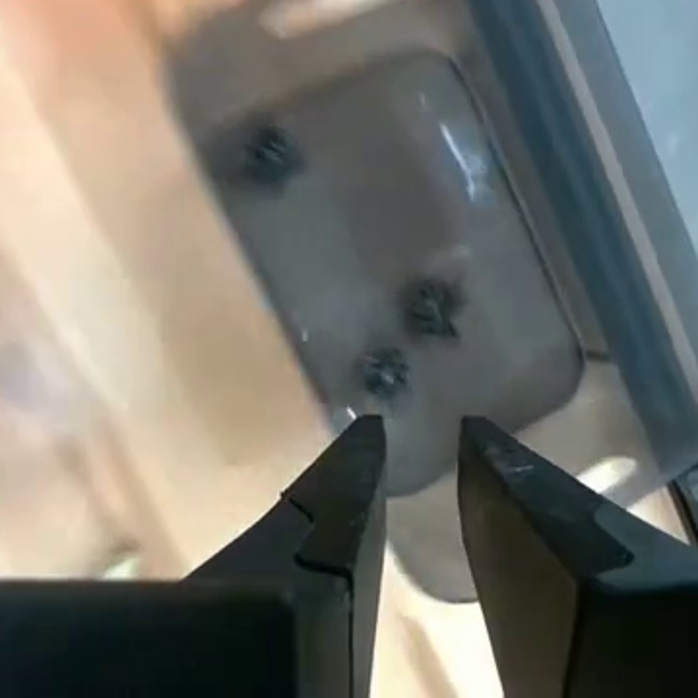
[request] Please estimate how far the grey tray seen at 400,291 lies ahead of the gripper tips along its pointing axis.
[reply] 16.7 cm.
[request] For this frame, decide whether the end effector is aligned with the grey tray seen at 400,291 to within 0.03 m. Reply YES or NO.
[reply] YES.
